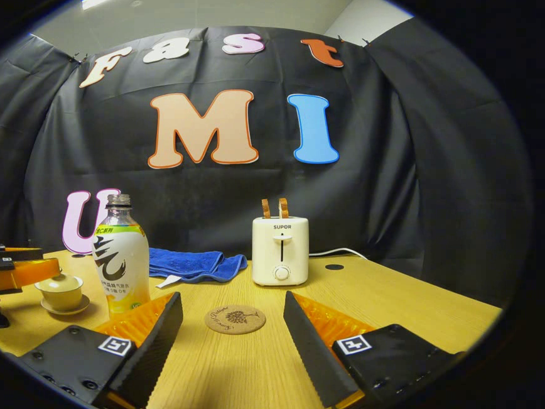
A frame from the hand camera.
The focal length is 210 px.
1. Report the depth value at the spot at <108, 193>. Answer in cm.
59.1
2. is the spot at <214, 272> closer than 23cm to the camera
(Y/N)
N.
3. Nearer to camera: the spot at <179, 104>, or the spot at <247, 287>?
spot at <247, 287>
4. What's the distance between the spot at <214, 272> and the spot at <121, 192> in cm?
50.1
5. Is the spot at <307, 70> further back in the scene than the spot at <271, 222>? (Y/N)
Y.
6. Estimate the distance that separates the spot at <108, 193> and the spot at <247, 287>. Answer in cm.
66.0
